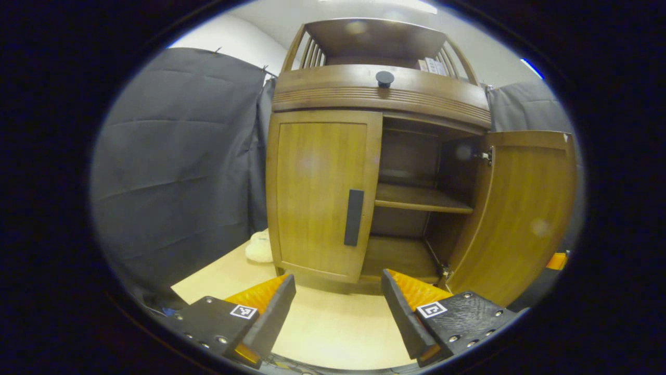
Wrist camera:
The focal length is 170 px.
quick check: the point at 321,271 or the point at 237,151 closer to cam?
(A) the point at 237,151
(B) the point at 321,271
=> (B) the point at 321,271
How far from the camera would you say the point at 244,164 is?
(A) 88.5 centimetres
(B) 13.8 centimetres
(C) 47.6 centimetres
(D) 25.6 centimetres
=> (A) 88.5 centimetres
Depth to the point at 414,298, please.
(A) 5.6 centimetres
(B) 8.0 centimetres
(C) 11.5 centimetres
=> (B) 8.0 centimetres
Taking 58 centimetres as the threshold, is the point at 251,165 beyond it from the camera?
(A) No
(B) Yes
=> (B) Yes
